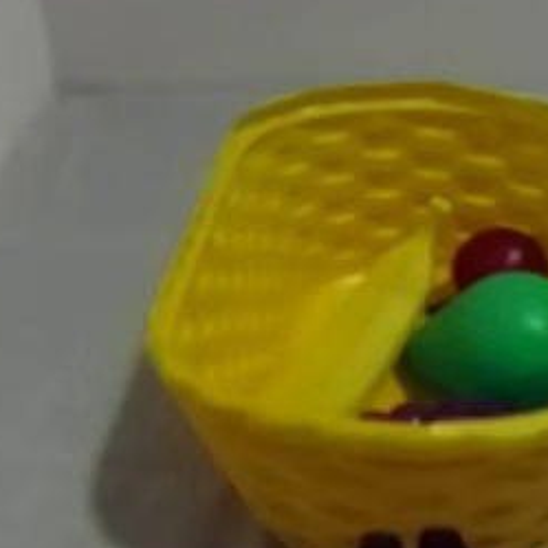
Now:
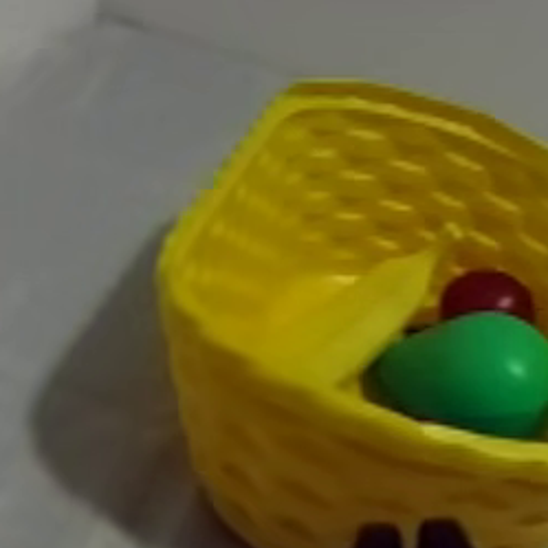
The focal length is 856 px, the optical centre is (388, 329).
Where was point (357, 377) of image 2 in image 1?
[391, 370]
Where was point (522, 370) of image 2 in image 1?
[541, 324]
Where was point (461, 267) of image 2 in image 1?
[464, 232]
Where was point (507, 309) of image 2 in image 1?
[516, 263]
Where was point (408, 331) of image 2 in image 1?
[429, 310]
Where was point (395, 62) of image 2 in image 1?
[355, 44]
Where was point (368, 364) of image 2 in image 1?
[396, 355]
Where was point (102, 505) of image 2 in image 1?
out of view
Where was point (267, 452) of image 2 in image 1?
[300, 485]
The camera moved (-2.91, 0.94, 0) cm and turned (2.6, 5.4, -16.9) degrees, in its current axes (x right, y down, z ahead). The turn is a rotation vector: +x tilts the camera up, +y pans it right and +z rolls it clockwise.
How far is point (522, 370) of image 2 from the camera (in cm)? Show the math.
Match in image 1: (541, 324)
Lens distortion: small
Corrected for the turn = (541, 324) rotated by (-2.6, -5.4, 16.9) degrees = (449, 395)
Shift in x = 449 − 522 = -73 px
Pixels from centre = 449 − 388 = 61 px
Depth = (focal length × move right − pixels from centre × move ahead) / shift = (856 × (-2.91) − 61 × 0) / (-73) = (-2490.96 − 0) / (-73) = -2490.96 / (-73) = 34.1 cm
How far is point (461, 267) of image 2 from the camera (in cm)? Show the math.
Match in image 1: (464, 232)
Lens distortion: small
Corrected for the turn = (464, 232) rotated by (-2.6, -5.4, 16.9) degrees = (403, 285)
Shift in x = 403 − 461 = -58 px
Pixels from centre = 403 − 388 = 15 px
Depth = (focal length × move right − pixels from centre × move ahead) / shift = (856 × (-2.91) − 15 × 0) / (-58) = (-2490.96 − 0) / (-58) = -2490.96 / (-58) = 42.9 cm
